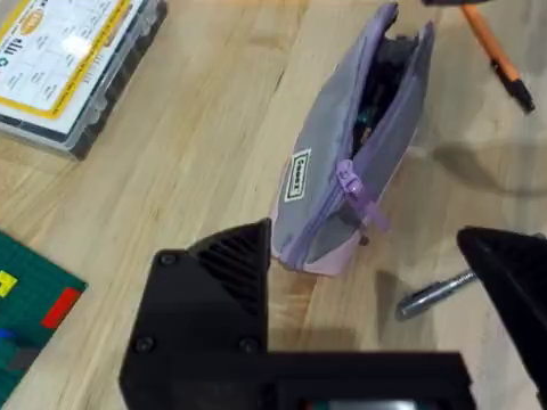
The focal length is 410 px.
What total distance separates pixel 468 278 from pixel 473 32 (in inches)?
10.61

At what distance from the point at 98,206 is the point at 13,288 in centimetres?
9.1

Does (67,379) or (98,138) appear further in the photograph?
(98,138)

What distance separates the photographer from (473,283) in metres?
0.345

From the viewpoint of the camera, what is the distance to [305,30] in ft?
1.439

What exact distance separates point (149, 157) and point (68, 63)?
0.109 meters

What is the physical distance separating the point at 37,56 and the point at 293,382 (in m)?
0.401

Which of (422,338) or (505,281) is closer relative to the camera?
(505,281)

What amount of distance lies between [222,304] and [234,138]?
299mm

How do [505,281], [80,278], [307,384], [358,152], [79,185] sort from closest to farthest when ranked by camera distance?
1. [307,384]
2. [505,281]
3. [358,152]
4. [80,278]
5. [79,185]

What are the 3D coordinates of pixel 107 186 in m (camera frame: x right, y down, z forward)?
(-0.148, -0.017, 0.370)

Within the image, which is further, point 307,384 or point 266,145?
point 266,145

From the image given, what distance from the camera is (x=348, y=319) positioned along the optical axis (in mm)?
333

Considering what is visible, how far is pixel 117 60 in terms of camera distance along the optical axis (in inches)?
14.96

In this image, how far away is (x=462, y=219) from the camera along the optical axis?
1.203 feet

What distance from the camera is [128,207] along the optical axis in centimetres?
36.3

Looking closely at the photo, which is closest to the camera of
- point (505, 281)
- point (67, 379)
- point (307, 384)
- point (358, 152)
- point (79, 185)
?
point (307, 384)

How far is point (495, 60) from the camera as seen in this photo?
424 millimetres

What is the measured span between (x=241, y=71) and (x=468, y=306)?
30.1 centimetres

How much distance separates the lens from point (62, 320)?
325 mm

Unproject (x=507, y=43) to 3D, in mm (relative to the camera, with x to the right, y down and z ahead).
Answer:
(247, -170, 440)

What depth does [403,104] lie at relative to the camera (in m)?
0.300

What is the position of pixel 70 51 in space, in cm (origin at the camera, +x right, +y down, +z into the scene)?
(-18.4, -13.8, 37.6)
